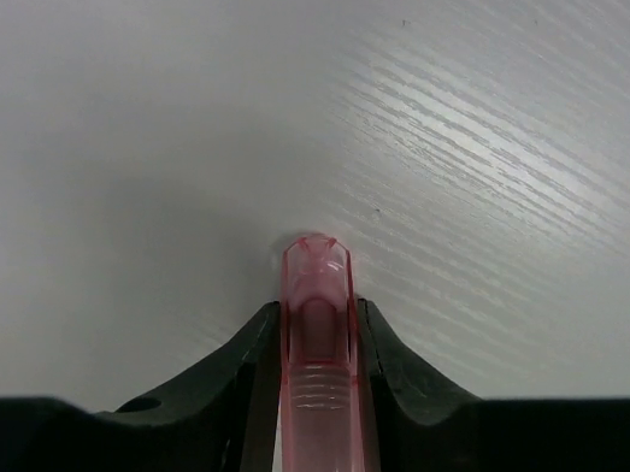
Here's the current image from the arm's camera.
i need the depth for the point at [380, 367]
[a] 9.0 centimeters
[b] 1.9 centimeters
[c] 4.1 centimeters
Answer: [a] 9.0 centimeters
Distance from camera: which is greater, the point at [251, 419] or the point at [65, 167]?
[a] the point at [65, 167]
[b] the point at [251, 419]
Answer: [a] the point at [65, 167]
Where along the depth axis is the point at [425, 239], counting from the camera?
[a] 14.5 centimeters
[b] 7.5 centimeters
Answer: [a] 14.5 centimeters
